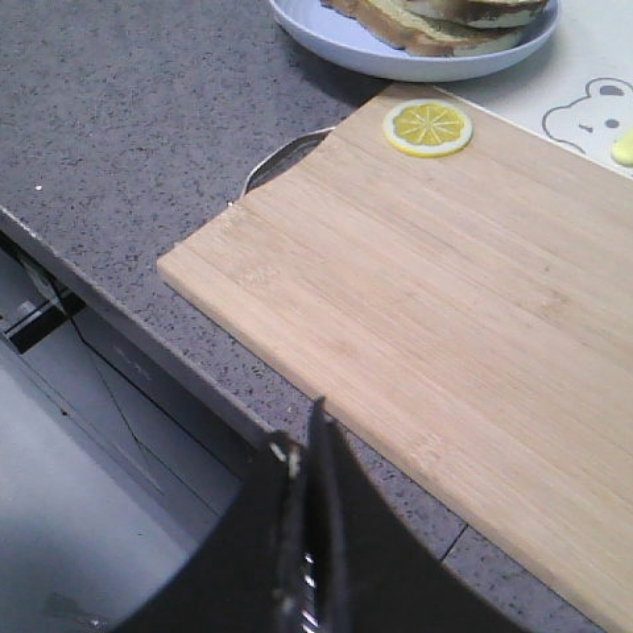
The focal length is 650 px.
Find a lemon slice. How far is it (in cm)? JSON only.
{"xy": [426, 128], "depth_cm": 43.3}
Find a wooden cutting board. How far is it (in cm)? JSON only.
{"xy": [497, 306], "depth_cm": 34.7}
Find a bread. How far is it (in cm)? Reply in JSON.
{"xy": [423, 36], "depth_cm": 46.4}
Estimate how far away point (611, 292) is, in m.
0.350
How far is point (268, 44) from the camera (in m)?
0.534
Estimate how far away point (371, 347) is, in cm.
33.4
